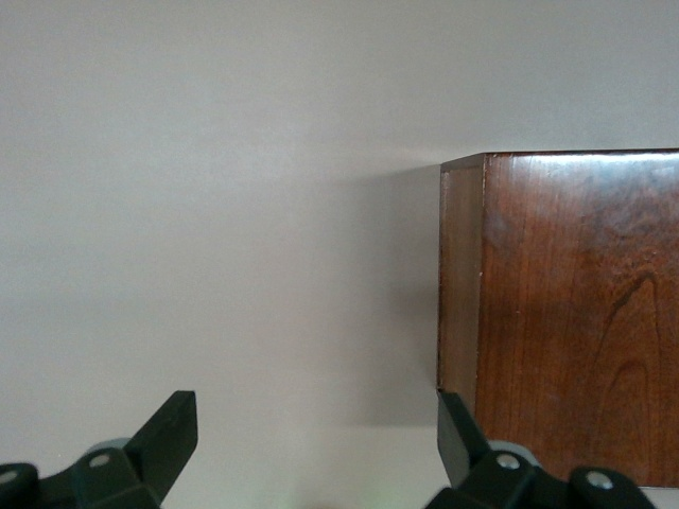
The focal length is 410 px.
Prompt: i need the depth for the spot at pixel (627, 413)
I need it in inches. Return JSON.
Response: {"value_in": 16.2}

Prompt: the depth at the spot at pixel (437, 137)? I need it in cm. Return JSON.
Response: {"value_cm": 57.6}

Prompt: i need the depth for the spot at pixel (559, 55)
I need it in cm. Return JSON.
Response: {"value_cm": 55.0}

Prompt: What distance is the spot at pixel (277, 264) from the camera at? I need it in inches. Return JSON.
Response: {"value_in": 24.4}

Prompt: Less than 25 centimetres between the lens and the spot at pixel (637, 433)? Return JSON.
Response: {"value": false}

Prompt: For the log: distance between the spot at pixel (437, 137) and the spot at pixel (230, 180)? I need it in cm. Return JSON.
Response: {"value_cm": 30.3}

